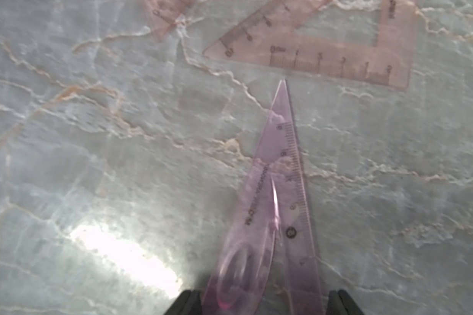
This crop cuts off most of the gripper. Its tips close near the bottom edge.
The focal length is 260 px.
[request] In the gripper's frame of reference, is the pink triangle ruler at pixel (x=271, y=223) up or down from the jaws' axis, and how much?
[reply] up: 0.021m
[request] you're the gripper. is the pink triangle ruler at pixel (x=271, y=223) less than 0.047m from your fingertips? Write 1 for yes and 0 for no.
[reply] 1
